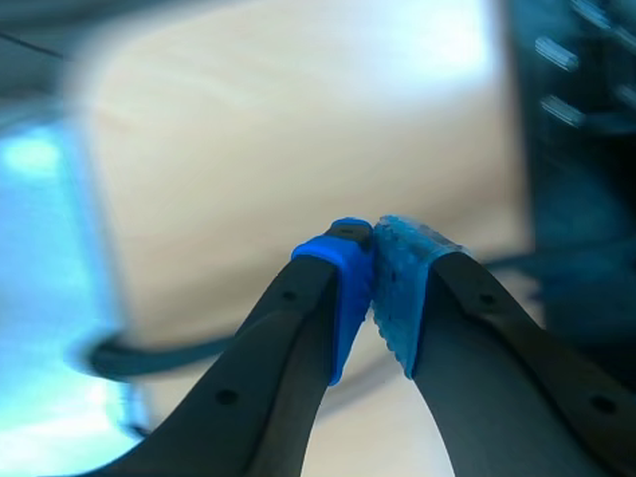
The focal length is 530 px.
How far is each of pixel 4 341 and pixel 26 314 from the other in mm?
66

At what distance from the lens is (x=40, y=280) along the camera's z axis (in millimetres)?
942

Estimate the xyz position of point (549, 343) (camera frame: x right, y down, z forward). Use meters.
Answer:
(0.035, 0.016, 0.079)

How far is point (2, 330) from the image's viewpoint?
0.958 metres

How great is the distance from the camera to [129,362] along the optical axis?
0.312 m

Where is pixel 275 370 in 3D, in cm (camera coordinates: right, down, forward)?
(-0.6, 1.9, 7.6)

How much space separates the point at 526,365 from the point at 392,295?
0.049 m

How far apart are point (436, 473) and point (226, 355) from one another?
0.987 ft

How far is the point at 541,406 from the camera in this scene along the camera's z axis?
0.069 m

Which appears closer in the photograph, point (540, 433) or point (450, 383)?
point (540, 433)

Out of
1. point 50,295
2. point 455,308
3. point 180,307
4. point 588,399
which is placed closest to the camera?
point 588,399

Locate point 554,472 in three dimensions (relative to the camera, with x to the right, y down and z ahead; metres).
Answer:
(0.030, 0.030, 0.066)

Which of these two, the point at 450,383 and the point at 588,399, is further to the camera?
the point at 450,383

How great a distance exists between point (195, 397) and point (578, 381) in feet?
0.170

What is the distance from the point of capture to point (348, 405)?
1.051 feet

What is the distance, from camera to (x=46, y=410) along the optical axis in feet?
3.247

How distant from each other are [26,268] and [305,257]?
3.191 ft

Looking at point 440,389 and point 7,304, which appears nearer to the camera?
point 440,389

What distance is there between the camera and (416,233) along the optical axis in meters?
0.117

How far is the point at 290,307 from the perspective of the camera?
0.093 m

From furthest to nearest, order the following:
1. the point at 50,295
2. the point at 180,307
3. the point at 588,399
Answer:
the point at 50,295 → the point at 180,307 → the point at 588,399

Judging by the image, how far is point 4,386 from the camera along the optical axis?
981 mm

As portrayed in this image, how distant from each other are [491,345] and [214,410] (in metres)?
0.043
